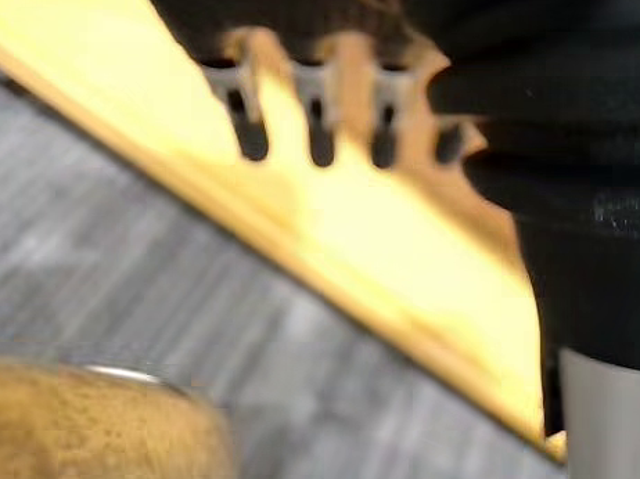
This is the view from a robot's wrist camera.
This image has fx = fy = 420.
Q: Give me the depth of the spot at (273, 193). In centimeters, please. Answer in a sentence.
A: The z-distance from the camera to the spot at (273, 193) is 42.5 cm.
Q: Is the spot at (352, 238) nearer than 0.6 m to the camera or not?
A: Yep
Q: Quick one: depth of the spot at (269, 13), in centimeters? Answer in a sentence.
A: The depth of the spot at (269, 13) is 9.6 cm.
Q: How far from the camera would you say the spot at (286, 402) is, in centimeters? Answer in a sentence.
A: The estimated depth of the spot at (286, 402) from the camera is 53.5 cm.
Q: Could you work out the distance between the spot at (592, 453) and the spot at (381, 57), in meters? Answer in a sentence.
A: The estimated distance from the spot at (381, 57) to the spot at (592, 453) is 0.101 m.
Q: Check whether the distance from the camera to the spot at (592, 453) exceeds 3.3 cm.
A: Yep
